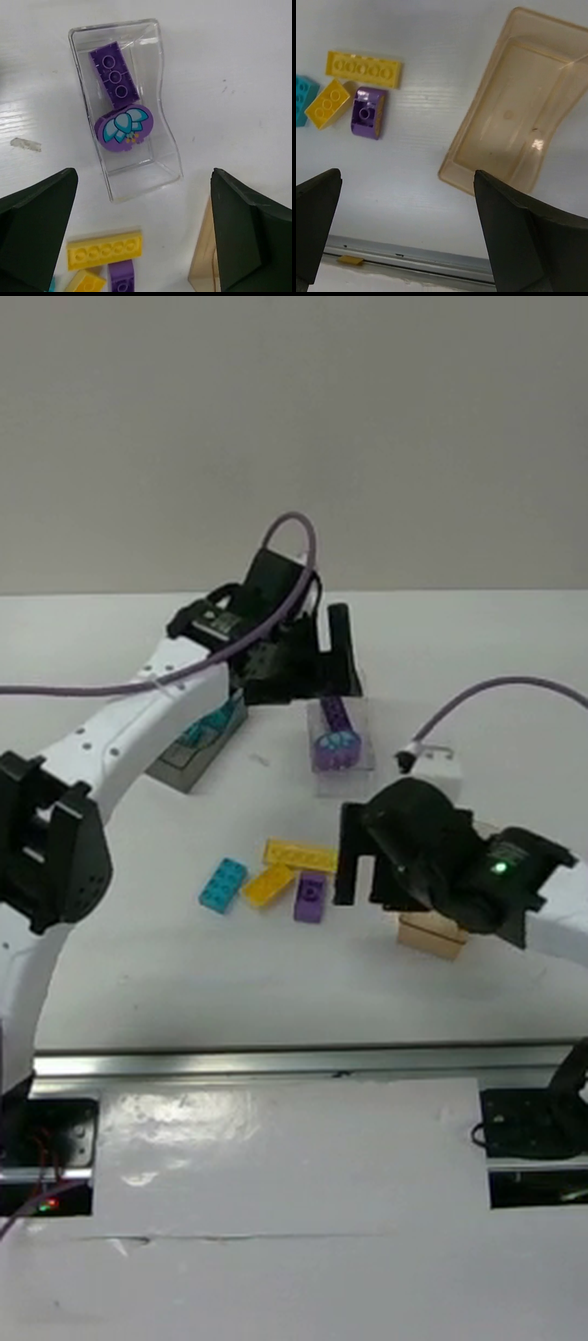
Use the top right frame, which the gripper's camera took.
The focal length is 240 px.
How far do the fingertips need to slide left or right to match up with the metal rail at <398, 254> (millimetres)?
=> left: 18
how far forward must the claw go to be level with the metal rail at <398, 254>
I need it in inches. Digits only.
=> 0.5
